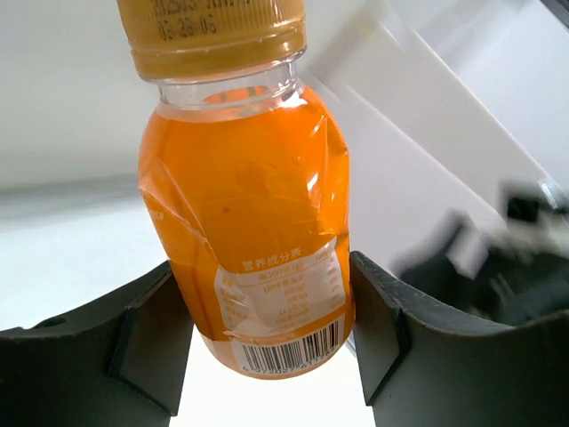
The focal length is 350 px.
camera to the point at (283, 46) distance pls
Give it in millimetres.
About 74mm.
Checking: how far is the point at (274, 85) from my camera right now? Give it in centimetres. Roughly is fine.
8cm, roughly.
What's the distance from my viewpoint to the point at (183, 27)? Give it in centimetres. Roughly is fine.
Somewhere near 7cm.
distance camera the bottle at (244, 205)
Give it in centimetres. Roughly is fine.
That's 8cm.
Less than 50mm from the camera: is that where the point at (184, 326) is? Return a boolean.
False
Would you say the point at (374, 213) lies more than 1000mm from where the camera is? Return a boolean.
False
